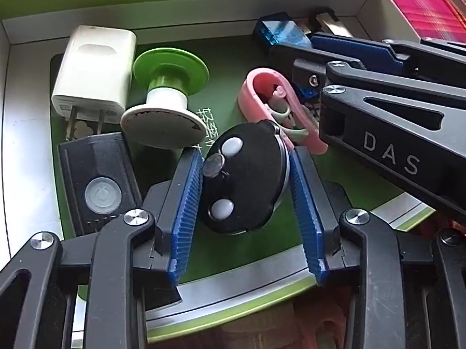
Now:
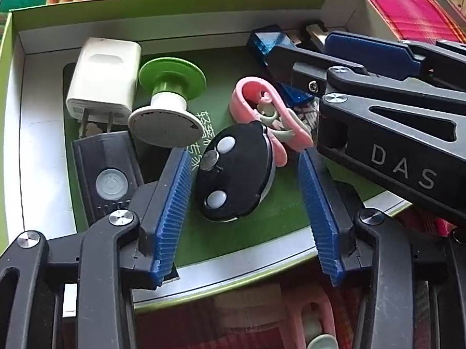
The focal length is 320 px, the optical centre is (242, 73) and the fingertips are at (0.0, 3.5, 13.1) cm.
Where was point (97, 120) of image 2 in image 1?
[87, 118]
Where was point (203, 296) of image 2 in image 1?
[209, 326]
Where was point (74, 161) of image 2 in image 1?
[61, 167]
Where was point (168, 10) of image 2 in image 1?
out of view
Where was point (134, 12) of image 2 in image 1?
out of view
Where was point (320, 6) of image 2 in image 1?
out of view
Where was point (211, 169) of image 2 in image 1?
[216, 175]
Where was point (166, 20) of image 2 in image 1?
[164, 6]
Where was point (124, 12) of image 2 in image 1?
out of view
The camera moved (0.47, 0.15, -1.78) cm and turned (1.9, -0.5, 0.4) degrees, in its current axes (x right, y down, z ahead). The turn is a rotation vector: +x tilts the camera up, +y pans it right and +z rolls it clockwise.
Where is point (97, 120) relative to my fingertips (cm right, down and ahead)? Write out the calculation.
Same point in image 1: (87, 118)
Lens distortion: large, but it mostly cancels out here
With the camera's turn undone = (87, 118) rotated by (-1.9, 0.5, -0.4) degrees = (90, 130)
Disparity in y = 130 − 120 = 10 px
Pixels from centre = 130 − 73 = 57 px
Depth = (focal length × move down − pixels from centre × move ahead) / disparity = (320 × 0.15 − 57 × (-1.78)) / 10 = (48 − (-101.46)) / 10 = 149.46 / 10 = 14.9 cm
Right of the camera ≈ -7.3 cm
Down from the camera ≈ 2.4 cm
From the fingertips = (right, down, depth) − fingertips = (-7.3, 2.4, 14.9) − (0.0, 3.5, 13.1) = (-7.3, -1.1, 1.8) cm
Would the fingertips close on that exact spot? no
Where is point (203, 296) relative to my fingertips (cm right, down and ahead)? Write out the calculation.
Same point in image 1: (209, 326)
Lens distortion: too large to triangulate
Depth by eye ≈ 8.5 cm
Right of the camera ≈ -1.3 cm
Down from the camera ≈ 7.2 cm
From the fingertips = (right, down, depth) − fingertips = (-1.3, 7.2, 8.5) − (0.0, 3.5, 13.1) = (-1.3, 3.7, -4.6) cm
Would the fingertips close on that exact spot? no
